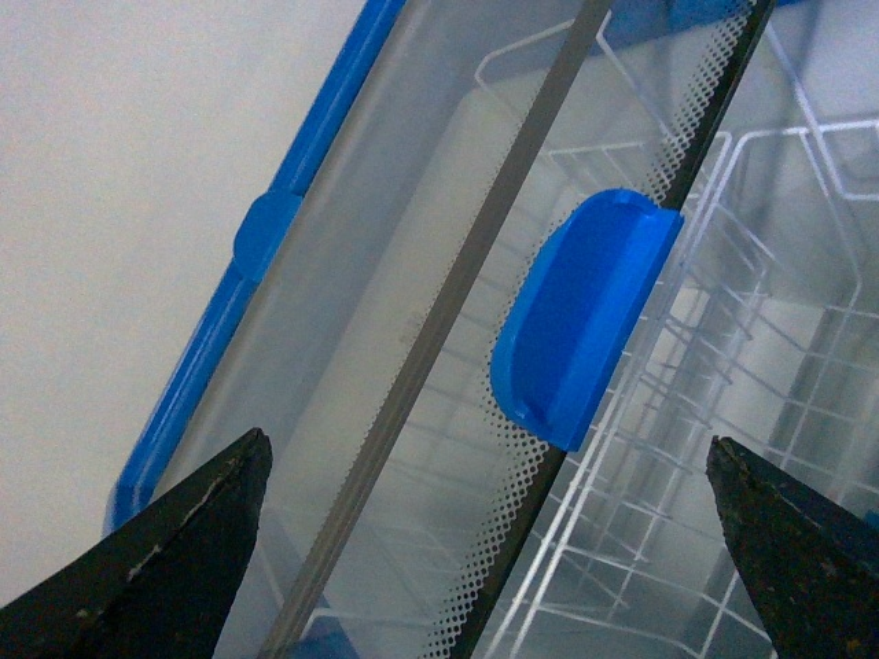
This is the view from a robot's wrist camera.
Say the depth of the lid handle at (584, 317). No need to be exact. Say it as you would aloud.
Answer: One hundred seventy millimetres
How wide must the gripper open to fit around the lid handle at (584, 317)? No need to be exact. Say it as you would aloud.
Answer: Thirty-seven millimetres
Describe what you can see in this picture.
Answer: The view looks down at a tilted angle through the clear sliding lids of what looks like a chest freezer, with wire baskets inside. A blue handle is fixed to the edge of a lid near the middle, and a blue frame runs along the left. Two dark gripper fingers reach in from the lower corners.
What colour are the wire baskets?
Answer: White
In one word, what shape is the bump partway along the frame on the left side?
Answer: Round
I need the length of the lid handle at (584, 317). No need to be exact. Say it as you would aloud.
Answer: Eighty millimetres
